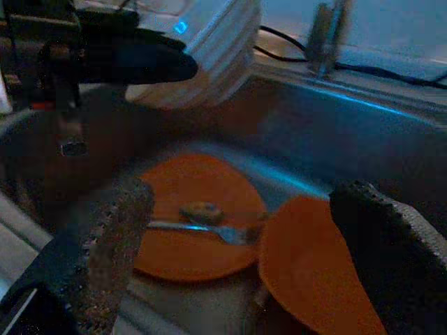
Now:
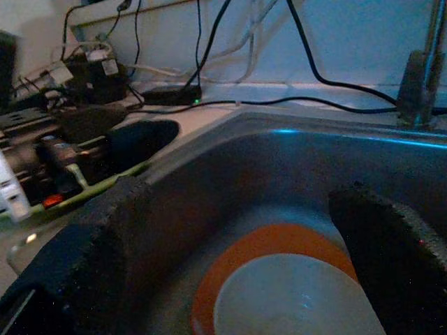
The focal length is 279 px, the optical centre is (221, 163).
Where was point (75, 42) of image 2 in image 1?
out of view
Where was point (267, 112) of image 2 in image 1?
hidden
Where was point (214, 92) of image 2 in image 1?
[152, 22]
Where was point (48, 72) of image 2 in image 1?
out of view
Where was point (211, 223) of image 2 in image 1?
[135, 148]
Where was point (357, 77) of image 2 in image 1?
[283, 25]
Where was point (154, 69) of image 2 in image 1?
out of view
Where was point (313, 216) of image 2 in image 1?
[230, 150]
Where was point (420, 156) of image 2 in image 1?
[317, 101]
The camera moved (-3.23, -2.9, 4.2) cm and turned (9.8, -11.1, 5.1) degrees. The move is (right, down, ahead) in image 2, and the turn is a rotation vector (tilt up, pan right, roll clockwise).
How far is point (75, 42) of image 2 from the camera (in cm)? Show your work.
Same point in image 1: out of view, so can't triangulate
Depth ≈ 82.0 cm
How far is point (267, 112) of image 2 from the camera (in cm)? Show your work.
Same point in image 1: hidden, so can't triangulate
Depth ≈ 48.0 cm
